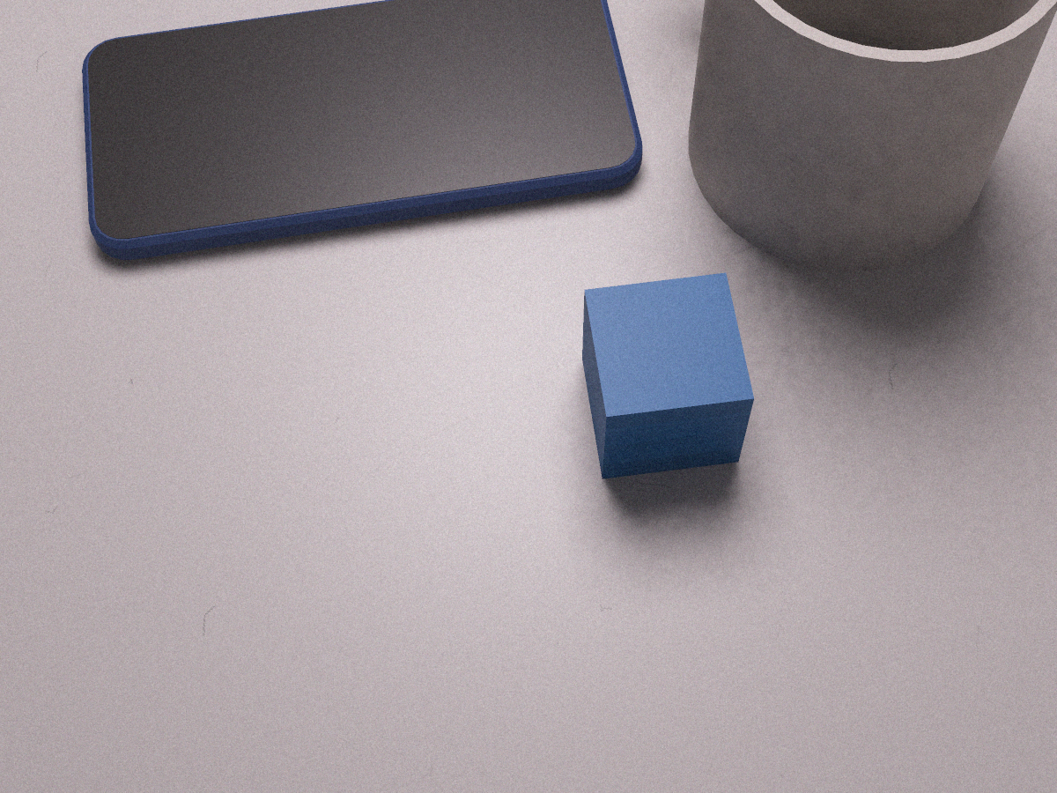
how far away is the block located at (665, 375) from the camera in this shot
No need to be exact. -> I'd say 340 mm.
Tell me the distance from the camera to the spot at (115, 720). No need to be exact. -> That's 340 mm.
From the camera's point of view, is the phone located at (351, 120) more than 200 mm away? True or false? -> true
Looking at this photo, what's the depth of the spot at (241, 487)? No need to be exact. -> Around 365 mm.
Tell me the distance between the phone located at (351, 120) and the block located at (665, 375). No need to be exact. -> The distance is about 120 mm.
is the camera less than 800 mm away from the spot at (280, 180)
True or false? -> true
